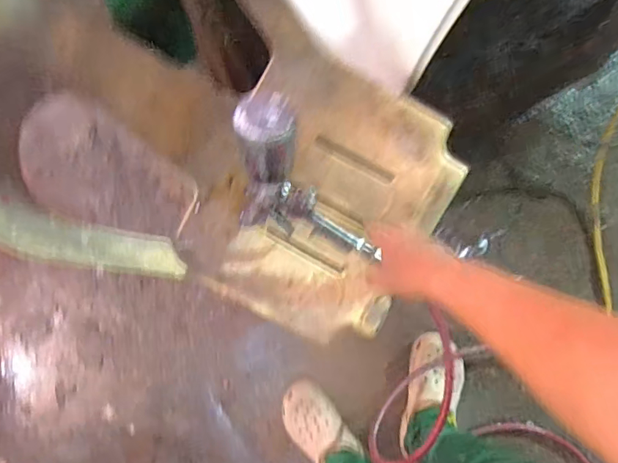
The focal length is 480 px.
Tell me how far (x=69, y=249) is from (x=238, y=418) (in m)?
0.775

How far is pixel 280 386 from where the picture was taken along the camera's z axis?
1.132 meters

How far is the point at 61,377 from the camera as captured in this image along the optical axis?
1130 millimetres

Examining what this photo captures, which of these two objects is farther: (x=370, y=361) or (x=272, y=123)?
(x=370, y=361)

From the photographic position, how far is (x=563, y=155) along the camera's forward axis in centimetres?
108.8

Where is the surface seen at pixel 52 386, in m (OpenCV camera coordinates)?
(-0.606, 0.366, 1.126)

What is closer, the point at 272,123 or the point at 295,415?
the point at 272,123

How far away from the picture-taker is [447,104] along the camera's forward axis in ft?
3.504

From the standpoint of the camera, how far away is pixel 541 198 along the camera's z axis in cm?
110.1

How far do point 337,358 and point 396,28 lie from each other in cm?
80.7

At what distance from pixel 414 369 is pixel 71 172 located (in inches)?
36.79

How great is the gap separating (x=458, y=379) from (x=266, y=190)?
27.40 inches

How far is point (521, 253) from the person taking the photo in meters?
1.104

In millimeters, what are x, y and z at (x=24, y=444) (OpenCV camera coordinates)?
(-678, 506, 1141)

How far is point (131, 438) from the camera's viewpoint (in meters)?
1.131

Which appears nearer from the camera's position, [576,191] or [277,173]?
[277,173]

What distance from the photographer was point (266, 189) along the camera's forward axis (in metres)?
0.640

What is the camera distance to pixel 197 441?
1.127m

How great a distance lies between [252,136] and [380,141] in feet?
0.682

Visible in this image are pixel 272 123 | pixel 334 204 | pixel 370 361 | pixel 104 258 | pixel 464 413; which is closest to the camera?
pixel 104 258

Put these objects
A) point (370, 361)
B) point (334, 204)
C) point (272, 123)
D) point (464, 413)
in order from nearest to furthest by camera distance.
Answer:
point (272, 123), point (334, 204), point (464, 413), point (370, 361)

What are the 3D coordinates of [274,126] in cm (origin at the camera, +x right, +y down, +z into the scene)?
(-4.4, -13.3, 59.6)

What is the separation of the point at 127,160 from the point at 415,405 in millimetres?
845
